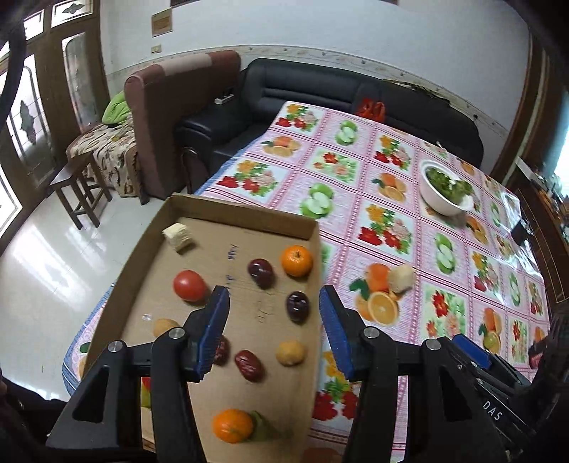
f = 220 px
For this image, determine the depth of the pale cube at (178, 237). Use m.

Its depth is about 0.249 m.

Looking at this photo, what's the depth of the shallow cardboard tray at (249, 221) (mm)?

Approximately 289 mm.

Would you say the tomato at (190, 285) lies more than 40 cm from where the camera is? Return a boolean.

False

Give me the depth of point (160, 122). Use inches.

About 40.6 in from the camera.

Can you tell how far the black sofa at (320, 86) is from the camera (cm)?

About 119.3 cm from the camera.

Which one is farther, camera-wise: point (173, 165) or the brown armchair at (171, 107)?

Point (173, 165), it's more distant.

